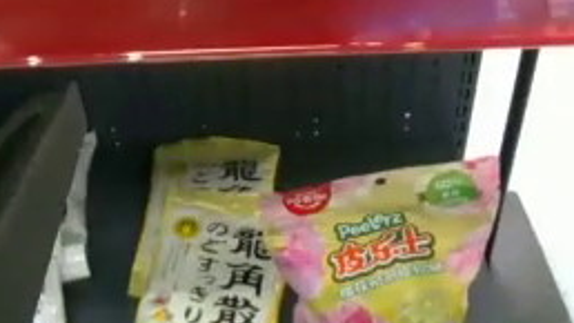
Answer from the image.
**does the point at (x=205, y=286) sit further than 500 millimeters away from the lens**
Yep

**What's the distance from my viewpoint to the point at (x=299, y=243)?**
54.7 centimeters

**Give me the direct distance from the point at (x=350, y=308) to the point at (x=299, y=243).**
7.5 centimeters

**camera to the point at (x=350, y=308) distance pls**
57.9 centimeters

